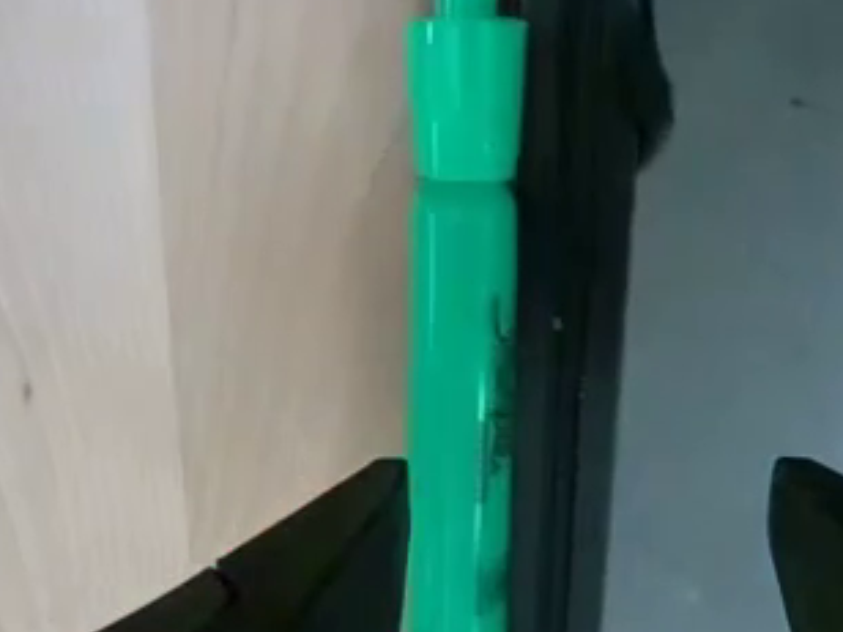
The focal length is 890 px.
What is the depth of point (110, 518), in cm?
16.1
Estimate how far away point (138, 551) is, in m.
0.163
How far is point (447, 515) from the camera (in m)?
0.146
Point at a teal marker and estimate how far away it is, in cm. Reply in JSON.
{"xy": [463, 45], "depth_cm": 12.6}
